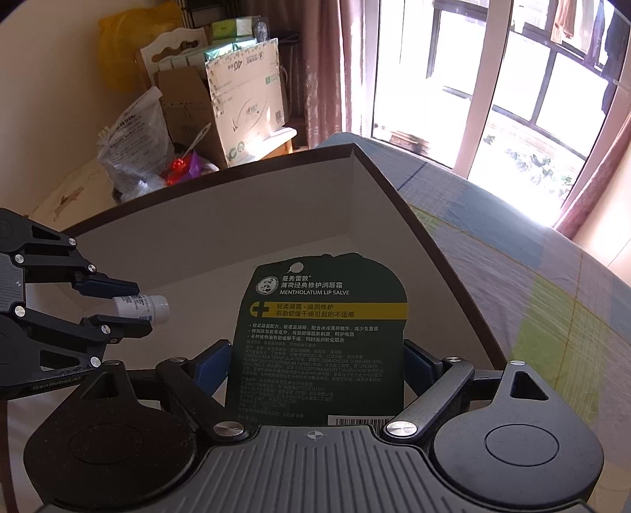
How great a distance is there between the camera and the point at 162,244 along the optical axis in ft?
0.827

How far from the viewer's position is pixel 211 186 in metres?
0.225

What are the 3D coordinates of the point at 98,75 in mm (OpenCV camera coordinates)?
(-984, -899, 826)

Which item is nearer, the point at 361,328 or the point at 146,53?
the point at 361,328

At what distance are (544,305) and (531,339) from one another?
0.056 meters

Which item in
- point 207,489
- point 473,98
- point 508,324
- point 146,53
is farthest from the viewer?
point 473,98

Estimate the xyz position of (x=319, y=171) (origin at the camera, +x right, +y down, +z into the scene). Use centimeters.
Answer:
(0.4, -9.0, 24.8)

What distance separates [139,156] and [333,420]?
0.983 metres

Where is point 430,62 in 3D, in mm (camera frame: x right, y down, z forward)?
(605, -1109, 1165)

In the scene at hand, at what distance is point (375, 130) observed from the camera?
1.635 m

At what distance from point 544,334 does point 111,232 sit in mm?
448

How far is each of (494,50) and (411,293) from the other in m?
1.326

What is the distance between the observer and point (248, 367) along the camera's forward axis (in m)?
0.128

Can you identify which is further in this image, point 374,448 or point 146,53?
point 146,53

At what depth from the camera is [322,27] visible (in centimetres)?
92.3

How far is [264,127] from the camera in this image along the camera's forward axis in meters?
1.049

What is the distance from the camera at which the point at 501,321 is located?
0.859ft

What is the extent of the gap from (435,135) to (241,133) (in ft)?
3.779

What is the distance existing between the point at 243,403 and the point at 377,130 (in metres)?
1.832

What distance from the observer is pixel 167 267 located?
27.8 centimetres

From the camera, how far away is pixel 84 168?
3.373 feet

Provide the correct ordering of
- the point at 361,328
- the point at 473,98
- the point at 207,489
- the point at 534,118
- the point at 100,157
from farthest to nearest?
the point at 534,118 → the point at 473,98 → the point at 100,157 → the point at 361,328 → the point at 207,489

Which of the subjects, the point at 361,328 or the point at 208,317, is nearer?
the point at 361,328
